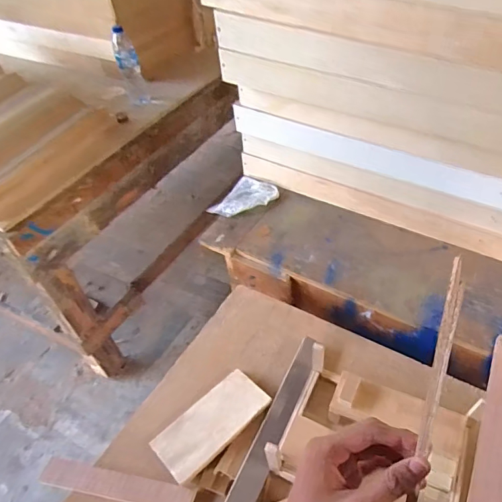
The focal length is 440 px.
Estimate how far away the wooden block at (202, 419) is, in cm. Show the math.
Endpoints: (164, 467), (257, 385)
Physical span ≈ 21.5 cm
Span in pixels = √((257 - 164)² + (467 - 385)²) = 124 px
Distance from the camera = focal length · physical span / span in pixels = 440 · 21.5 / 124 = 76.3 cm
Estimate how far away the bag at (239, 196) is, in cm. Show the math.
Endpoints: (207, 211), (278, 188)
Physical span ≈ 19.2 cm
Span in pixels = √((278 - 207)² + (211 - 188)²) = 75 px
Distance from the camera = focal length · physical span / span in pixels = 440 · 19.2 / 75 = 112.6 cm
